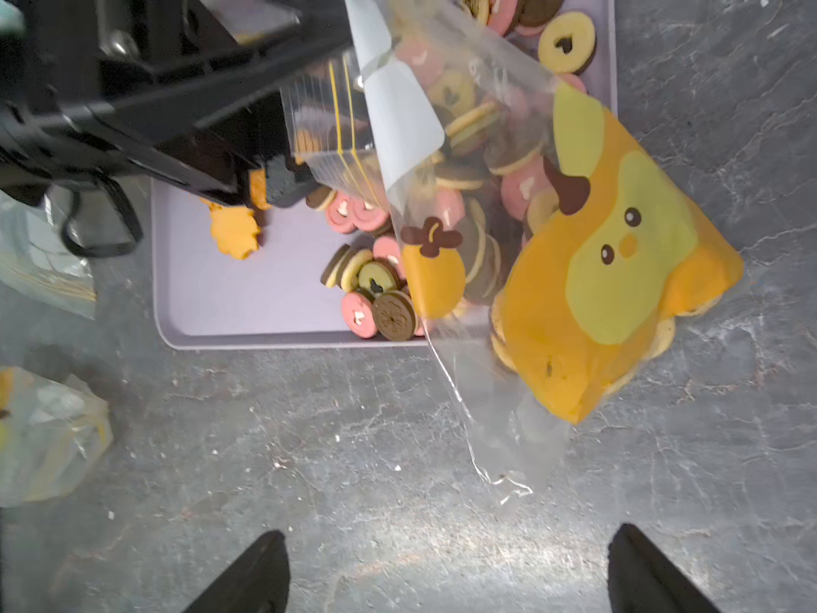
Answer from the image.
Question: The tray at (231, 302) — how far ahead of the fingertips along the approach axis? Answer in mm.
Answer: 245 mm

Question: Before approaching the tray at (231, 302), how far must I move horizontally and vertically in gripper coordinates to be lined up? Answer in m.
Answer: left by 0.18 m, then down by 0.03 m

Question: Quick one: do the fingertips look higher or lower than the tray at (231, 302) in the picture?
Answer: lower

